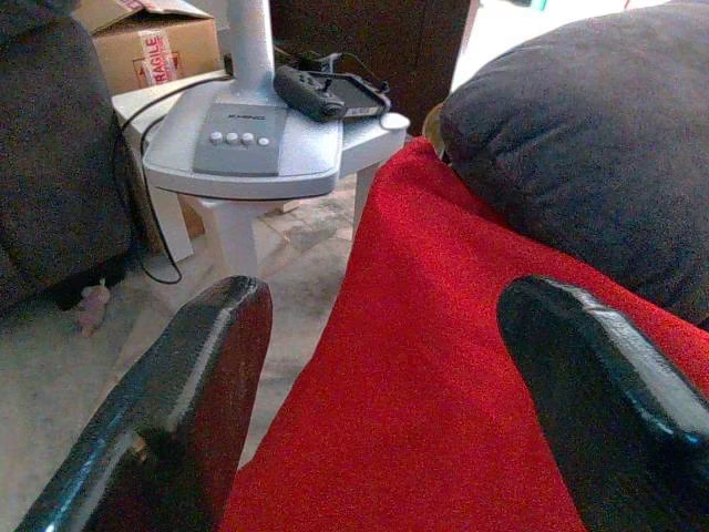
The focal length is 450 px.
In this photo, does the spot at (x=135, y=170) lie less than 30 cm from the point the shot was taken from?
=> no
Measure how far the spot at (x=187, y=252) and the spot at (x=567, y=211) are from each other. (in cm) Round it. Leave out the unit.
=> 78
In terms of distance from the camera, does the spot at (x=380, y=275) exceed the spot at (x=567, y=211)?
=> yes
